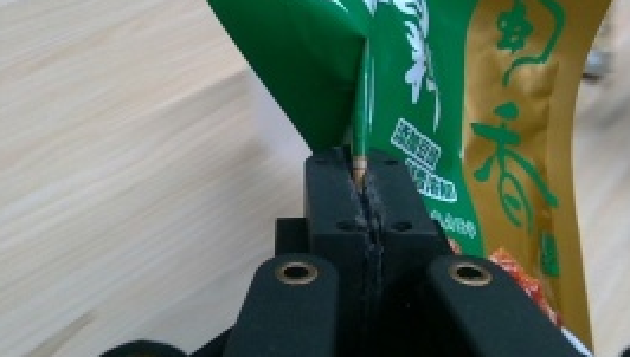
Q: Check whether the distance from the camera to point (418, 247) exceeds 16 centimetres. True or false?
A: False.
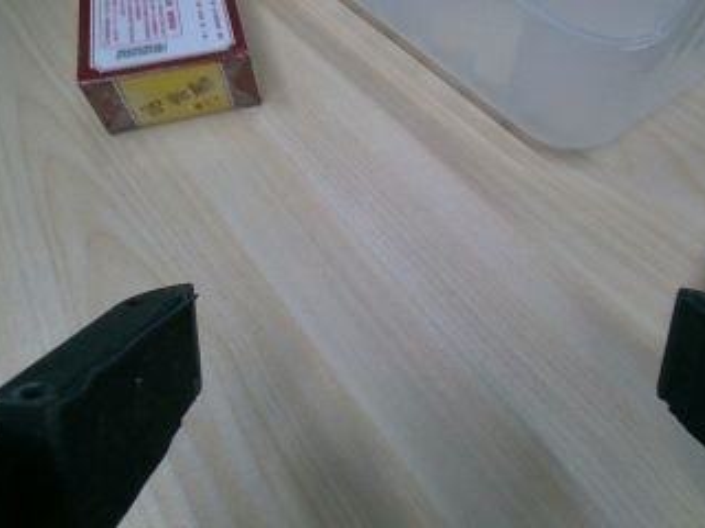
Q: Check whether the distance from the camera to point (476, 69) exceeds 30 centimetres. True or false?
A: False.
